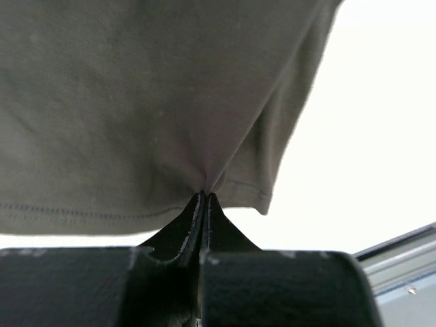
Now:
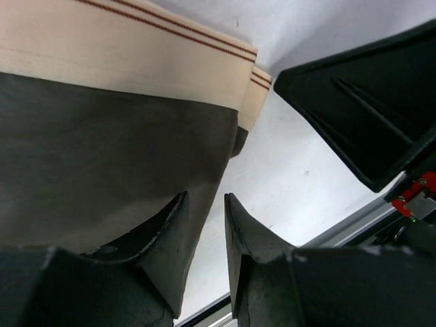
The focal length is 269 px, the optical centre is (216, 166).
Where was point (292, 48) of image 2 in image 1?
out of view
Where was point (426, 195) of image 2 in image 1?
out of view
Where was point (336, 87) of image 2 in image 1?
out of view
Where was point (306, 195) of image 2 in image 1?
out of view
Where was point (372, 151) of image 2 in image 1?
out of view
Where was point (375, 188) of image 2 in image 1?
moved
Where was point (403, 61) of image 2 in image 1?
out of view
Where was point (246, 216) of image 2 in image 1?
on the gripper
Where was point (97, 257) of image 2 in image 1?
on the gripper
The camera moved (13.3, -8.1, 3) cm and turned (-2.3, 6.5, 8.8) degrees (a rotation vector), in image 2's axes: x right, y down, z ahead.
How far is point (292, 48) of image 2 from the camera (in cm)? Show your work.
In image 1: out of view, so can't triangulate
Depth ≈ 16.2 cm
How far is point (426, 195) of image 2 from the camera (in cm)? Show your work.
In image 1: out of view, so can't triangulate
Depth ≈ 9.5 cm
